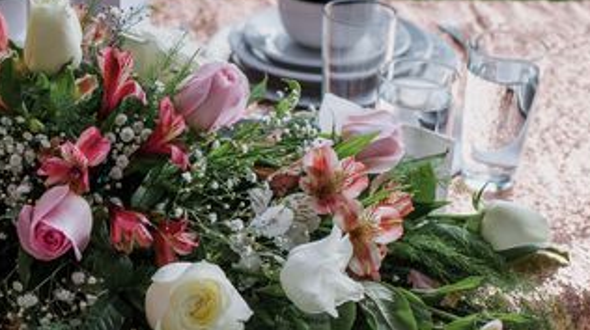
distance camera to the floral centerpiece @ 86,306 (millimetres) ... 1619
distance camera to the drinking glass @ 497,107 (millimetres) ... 1953
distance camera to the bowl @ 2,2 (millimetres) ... 2161
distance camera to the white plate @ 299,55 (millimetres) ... 2158
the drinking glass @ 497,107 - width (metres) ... 0.064
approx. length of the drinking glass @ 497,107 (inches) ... 6.0
